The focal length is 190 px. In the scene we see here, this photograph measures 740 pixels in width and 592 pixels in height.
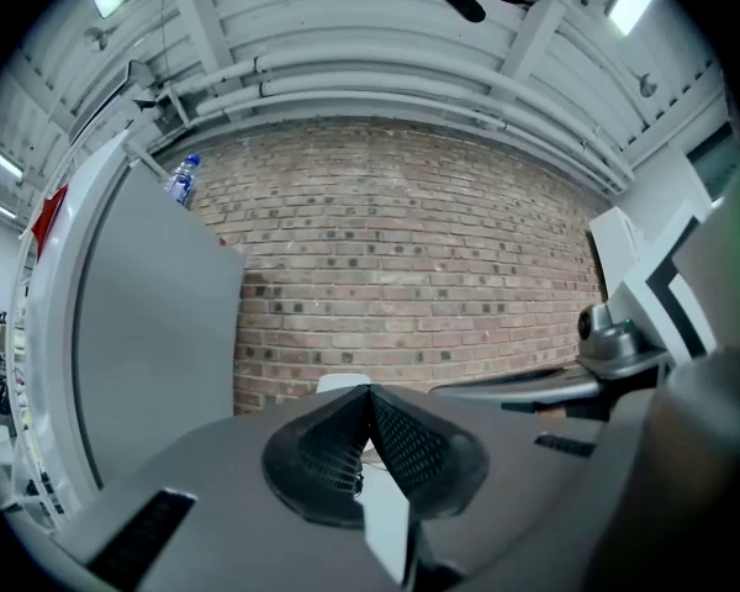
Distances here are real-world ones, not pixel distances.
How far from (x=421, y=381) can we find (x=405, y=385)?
6.1 cm

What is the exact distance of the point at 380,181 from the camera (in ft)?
2.589

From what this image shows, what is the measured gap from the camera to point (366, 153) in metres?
0.825

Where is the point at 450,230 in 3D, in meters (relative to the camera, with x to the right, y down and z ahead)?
(0.360, -0.292, 0.763)

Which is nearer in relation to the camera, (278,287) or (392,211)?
(278,287)

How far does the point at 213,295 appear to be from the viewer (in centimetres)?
44.5

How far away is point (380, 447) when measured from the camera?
0.091m

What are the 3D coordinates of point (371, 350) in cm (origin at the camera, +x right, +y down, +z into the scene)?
(0.7, 19.5, 64.4)

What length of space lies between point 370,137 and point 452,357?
118.7 centimetres

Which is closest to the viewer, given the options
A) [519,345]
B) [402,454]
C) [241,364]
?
[402,454]

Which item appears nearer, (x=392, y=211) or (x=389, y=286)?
(x=389, y=286)

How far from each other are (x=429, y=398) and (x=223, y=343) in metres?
0.647

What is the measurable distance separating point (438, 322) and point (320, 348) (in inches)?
17.61

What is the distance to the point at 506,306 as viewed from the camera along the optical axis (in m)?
0.712

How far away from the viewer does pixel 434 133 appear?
909 millimetres

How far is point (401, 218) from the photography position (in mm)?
755

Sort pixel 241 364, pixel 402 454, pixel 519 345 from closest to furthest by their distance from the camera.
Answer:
pixel 402 454 → pixel 241 364 → pixel 519 345

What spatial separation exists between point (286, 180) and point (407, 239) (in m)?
0.646

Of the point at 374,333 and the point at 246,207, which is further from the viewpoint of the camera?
the point at 246,207

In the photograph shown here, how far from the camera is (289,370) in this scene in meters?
0.609

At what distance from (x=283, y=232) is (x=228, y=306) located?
37.1 centimetres

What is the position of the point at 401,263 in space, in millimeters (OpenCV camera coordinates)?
(124, -128, 715)

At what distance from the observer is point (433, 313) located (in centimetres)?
68.5
